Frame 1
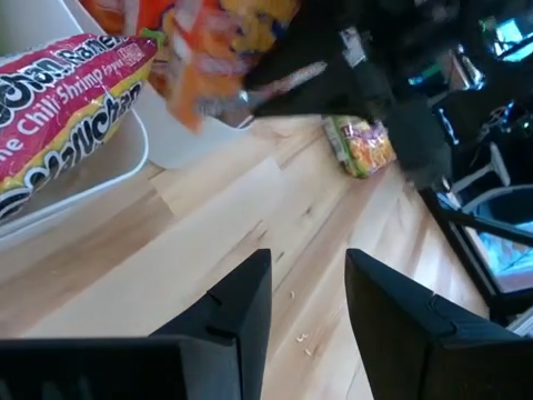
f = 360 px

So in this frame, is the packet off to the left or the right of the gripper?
left
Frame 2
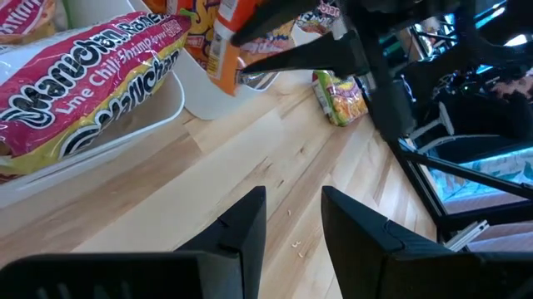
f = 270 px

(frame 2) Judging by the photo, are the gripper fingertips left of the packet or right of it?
right
